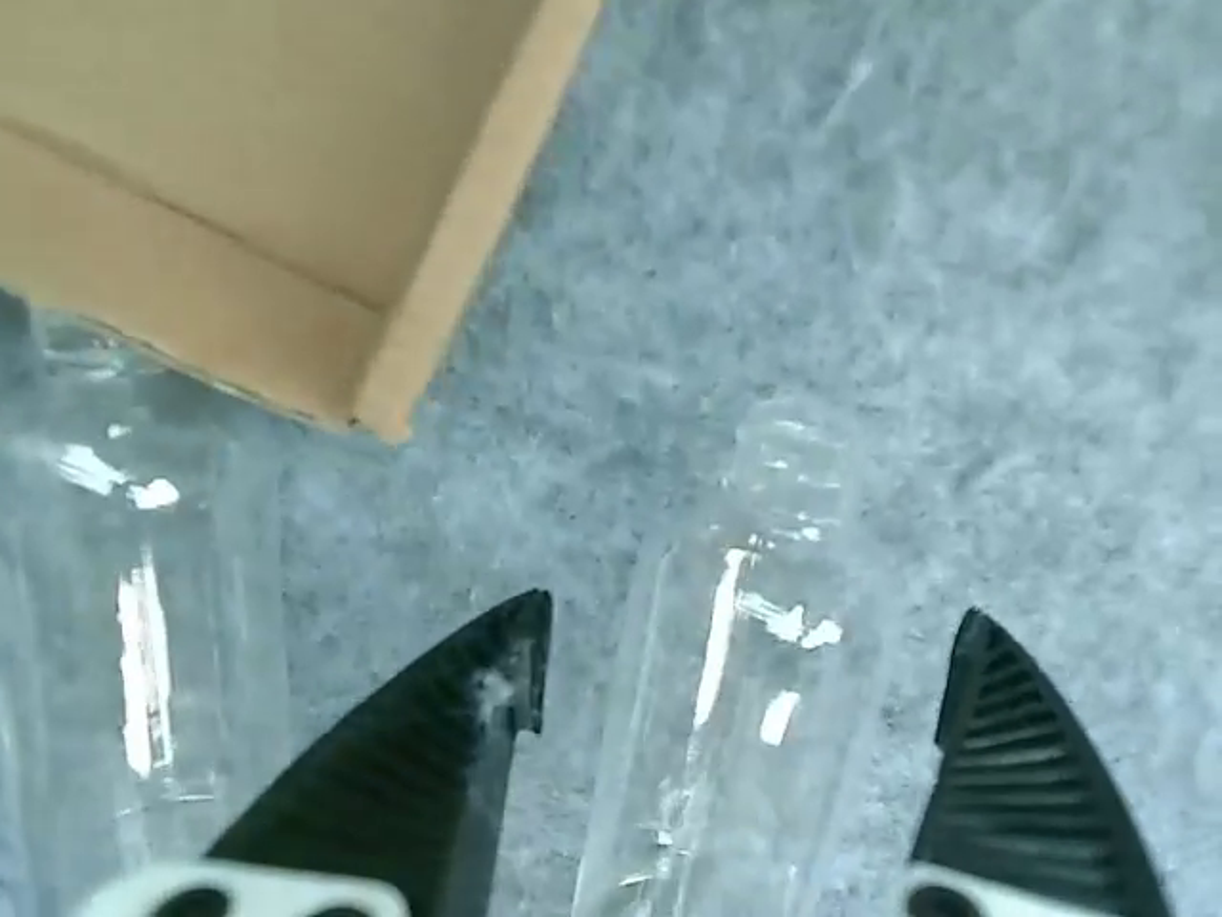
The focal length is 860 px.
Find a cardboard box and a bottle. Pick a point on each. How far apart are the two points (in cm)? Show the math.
Cardboard box: at (270, 190), depth ≈ 12.5 cm
Bottle: at (745, 702), depth ≈ 16.0 cm
Offset across the image ≈ 11.2 cm
Depth offset = 16.0 − 12.5 = 3.5 cm
Total distance = √(offset across the image² + depth offset²) = √(11.2² + 3.5²) = 11.7 cm
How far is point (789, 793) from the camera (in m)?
0.168
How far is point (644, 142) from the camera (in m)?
0.124
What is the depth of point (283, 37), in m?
0.118
